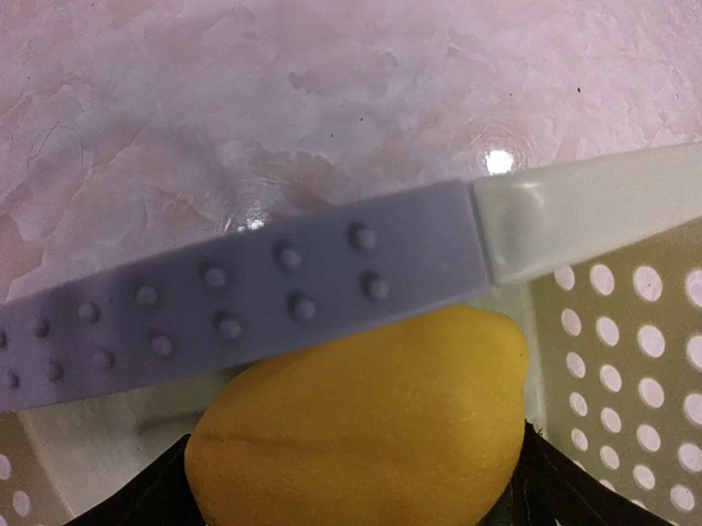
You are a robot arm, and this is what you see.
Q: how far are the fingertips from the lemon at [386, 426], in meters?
about 0.033 metres
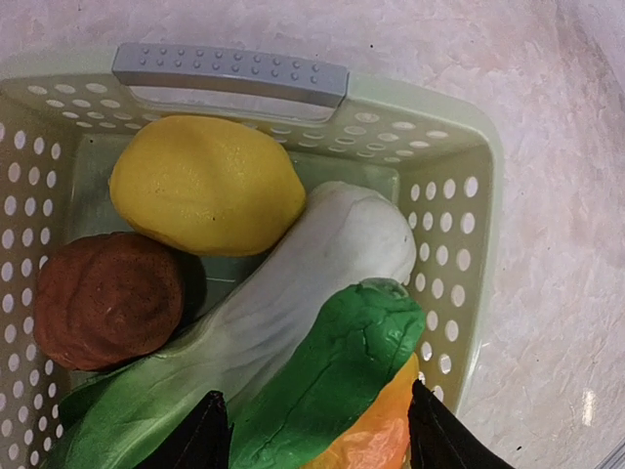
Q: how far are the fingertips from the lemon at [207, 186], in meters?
about 0.083 metres
